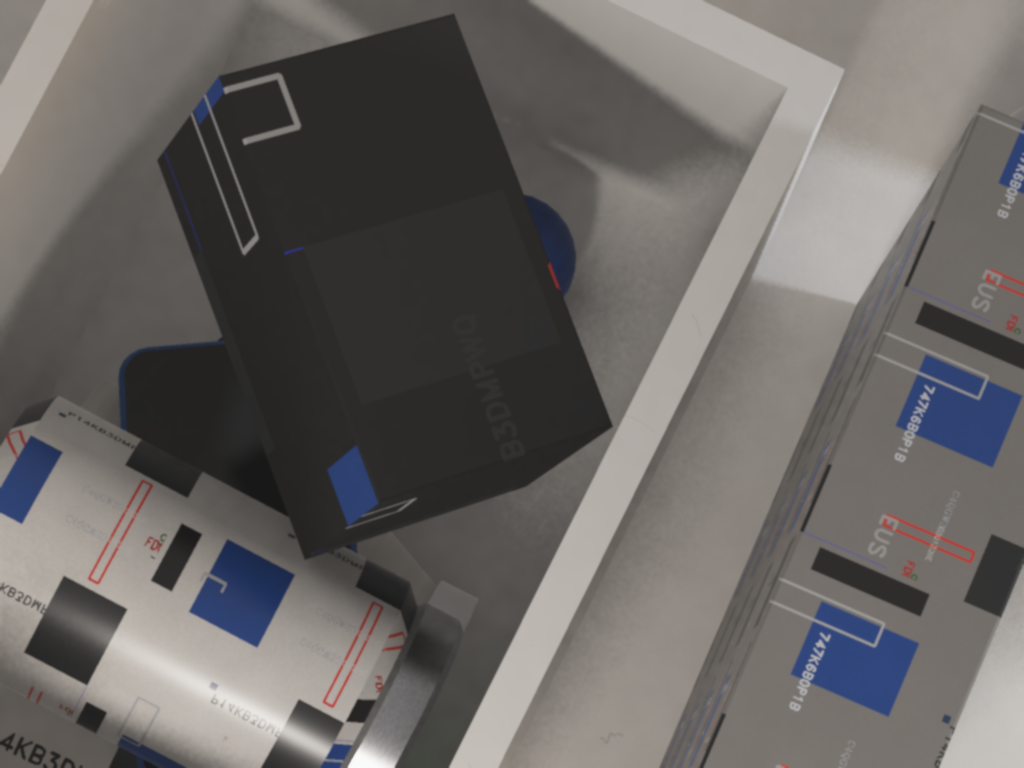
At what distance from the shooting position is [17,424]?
37.28 inches

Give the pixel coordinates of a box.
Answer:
[380, 284]

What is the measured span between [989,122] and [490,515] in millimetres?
319

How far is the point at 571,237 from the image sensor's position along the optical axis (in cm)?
109.8

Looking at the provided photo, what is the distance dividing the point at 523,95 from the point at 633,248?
81 mm

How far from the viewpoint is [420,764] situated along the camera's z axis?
3.606 ft

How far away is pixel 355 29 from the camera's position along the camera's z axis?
3.589ft

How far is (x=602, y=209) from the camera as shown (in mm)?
1127

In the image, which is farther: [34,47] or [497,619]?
[497,619]

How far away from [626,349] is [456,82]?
0.216 m

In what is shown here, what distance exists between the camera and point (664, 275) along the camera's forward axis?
1.123 metres

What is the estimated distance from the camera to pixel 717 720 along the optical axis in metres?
0.825

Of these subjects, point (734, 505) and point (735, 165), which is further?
point (734, 505)

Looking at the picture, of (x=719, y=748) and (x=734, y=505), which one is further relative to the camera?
(x=734, y=505)

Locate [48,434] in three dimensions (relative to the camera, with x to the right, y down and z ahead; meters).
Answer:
(-0.128, 0.014, 0.941)

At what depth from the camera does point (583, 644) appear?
110.8 cm

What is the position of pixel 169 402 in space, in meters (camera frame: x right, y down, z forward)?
(-0.106, 0.006, 1.055)

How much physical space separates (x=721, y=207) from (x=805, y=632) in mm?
290
